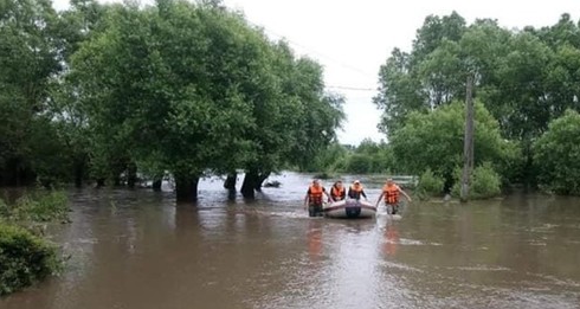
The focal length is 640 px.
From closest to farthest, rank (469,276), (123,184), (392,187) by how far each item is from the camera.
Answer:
1. (469,276)
2. (392,187)
3. (123,184)

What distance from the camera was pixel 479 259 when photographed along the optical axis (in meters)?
13.7

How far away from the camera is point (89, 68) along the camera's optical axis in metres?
28.8

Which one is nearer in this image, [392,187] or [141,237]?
[141,237]

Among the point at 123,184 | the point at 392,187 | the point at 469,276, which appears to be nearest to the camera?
the point at 469,276

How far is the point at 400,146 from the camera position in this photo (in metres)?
39.7

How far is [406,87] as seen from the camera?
179 ft

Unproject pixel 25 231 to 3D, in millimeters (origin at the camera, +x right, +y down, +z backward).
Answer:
(-4202, 1222, -10369)

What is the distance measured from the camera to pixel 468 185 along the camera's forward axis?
3101cm

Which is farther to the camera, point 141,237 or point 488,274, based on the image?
point 141,237

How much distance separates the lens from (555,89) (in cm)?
4572

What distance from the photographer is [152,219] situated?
2143cm

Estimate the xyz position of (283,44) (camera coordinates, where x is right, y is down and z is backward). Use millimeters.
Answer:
(-364, -6235, -36272)

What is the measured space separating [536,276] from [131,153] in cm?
1941

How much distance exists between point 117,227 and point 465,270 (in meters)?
10.6

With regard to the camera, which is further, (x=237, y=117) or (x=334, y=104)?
(x=334, y=104)

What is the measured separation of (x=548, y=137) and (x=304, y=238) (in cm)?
2856

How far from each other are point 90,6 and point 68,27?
2830 mm

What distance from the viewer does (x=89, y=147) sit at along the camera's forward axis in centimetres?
3251

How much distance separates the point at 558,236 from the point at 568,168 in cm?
2301

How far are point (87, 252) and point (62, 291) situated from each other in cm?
388

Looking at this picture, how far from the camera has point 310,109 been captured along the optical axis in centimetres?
3449

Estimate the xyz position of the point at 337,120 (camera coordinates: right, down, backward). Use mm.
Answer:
(2765, -1978, -36811)
